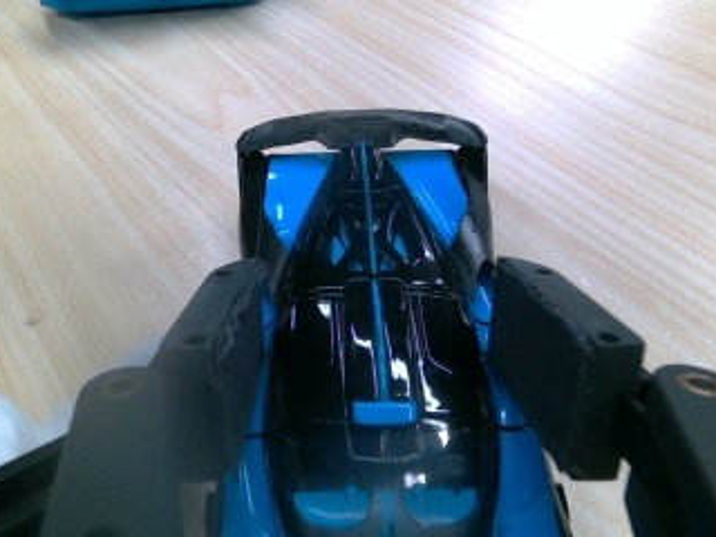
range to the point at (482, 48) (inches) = 9
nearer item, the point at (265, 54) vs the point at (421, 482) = point at (421, 482)
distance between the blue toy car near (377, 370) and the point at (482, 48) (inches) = 7
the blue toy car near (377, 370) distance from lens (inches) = 3
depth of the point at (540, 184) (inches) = 7
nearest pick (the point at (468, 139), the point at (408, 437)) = point at (408, 437)
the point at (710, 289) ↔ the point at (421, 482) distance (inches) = 5
